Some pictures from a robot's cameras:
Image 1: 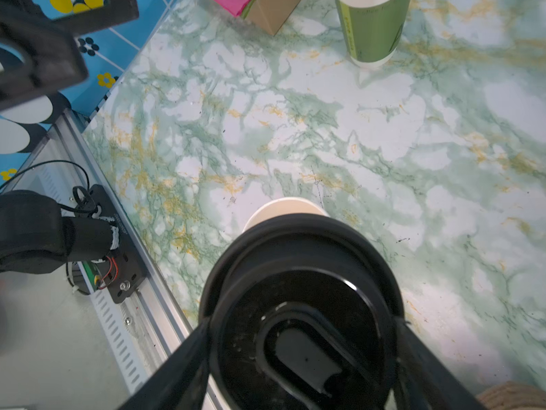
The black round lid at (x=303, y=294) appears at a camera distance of 3.2 inches.
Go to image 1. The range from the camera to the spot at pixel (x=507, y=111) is 8.8 inches.
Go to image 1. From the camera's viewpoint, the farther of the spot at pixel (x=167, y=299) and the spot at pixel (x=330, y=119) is the spot at pixel (x=167, y=299).
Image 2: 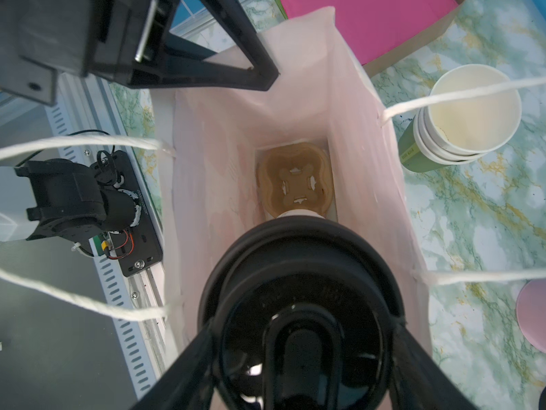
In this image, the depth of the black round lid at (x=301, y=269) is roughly 3.1 inches.
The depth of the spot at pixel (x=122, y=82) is 4.5 inches.
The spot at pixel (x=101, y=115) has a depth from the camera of 17.3 inches.
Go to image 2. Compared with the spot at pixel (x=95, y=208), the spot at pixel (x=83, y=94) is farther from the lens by 4.9 inches.
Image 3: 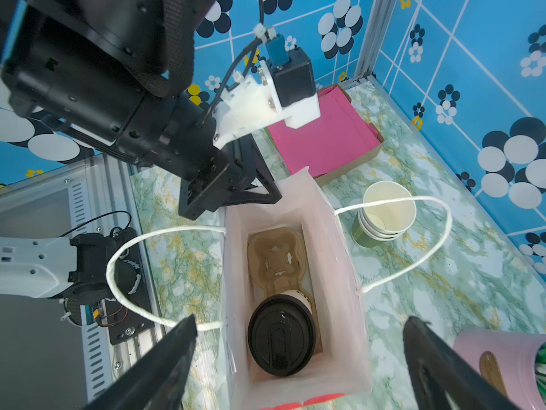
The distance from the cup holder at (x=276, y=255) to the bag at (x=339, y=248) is 10.4 inches.
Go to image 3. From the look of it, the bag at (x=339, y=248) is 8.9 inches from the camera.
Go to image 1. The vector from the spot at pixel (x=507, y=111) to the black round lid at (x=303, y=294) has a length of 12.0 inches.
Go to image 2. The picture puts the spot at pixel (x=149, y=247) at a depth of 15.7 inches.
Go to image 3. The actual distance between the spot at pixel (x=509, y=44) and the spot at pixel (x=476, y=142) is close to 7.3 inches.
